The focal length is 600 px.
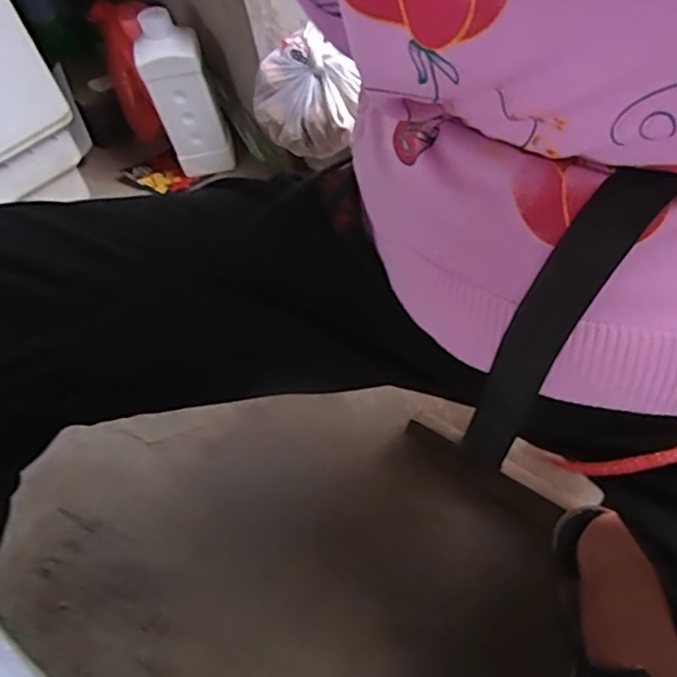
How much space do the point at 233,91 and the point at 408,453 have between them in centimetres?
58.2

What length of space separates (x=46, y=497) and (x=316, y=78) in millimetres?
514

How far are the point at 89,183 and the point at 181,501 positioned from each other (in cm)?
46.7

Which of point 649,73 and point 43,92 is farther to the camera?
point 43,92

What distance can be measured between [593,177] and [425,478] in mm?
406

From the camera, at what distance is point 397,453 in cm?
59.3

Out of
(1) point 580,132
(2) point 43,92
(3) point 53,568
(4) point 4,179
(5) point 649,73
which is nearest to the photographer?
(5) point 649,73

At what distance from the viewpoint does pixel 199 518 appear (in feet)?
2.013

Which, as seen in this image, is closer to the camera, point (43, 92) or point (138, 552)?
point (138, 552)

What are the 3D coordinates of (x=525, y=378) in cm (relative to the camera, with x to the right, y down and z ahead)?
(8.4, 1.7, 25.6)

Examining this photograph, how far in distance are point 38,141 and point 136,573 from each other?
496mm

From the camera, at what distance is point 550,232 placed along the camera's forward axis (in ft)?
0.745

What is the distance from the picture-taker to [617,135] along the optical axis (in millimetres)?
195

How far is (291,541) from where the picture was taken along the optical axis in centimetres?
58.7

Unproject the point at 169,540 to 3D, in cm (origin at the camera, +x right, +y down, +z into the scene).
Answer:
(-14.9, 18.6, 60.9)

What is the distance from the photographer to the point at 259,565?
581 millimetres

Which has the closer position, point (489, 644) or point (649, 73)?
point (649, 73)

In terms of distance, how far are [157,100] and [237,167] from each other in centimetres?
14.4

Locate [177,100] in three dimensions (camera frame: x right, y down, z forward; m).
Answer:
(-0.191, -0.298, 0.771)

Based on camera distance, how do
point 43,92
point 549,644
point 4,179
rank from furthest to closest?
point 43,92 > point 4,179 > point 549,644

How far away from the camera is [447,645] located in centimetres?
51.4

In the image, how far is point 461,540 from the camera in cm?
54.6

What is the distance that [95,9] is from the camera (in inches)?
30.61
